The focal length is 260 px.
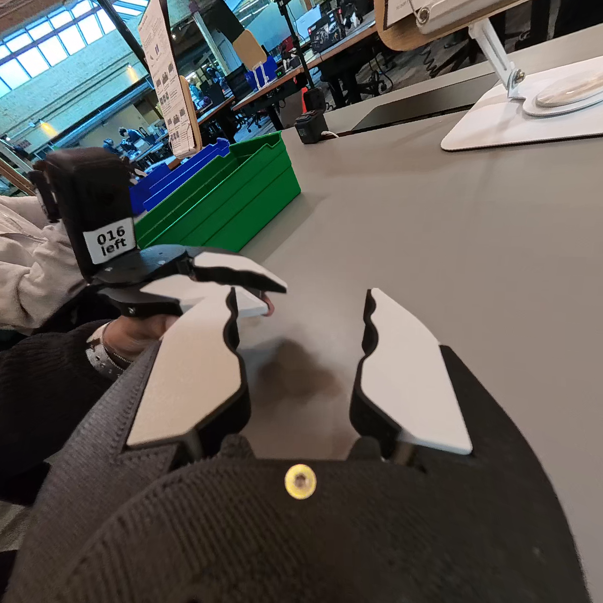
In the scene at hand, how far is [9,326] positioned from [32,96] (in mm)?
6425

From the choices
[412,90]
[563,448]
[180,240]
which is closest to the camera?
[563,448]

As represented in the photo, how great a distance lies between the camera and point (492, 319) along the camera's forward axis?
182 millimetres

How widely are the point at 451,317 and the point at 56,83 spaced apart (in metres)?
7.311

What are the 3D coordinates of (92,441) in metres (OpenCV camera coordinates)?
(-0.049, 0.032, 0.060)

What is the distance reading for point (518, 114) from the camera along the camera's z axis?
0.313 meters

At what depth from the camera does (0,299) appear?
0.678 m

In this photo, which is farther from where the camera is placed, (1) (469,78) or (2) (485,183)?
(1) (469,78)

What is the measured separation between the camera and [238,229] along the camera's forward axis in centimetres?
42.7

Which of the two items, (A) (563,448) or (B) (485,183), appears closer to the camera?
(A) (563,448)

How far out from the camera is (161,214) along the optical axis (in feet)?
1.728

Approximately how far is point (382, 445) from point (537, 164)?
32.7 centimetres

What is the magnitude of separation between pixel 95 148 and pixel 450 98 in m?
0.528

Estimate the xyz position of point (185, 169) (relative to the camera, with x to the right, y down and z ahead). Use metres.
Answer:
(-0.371, -0.421, 0.827)

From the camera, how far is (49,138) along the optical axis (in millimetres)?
4793

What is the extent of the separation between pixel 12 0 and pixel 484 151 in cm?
692.2

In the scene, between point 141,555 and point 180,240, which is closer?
point 141,555

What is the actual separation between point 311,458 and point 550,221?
262 mm

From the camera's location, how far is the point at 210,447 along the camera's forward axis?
0.068m

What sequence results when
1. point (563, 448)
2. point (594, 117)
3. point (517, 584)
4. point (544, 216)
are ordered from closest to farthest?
point (517, 584) < point (563, 448) < point (544, 216) < point (594, 117)

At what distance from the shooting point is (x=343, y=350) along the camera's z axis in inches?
8.80

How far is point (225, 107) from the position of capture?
3.775 m

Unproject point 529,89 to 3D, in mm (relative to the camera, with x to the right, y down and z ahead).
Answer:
(284, -264, 324)
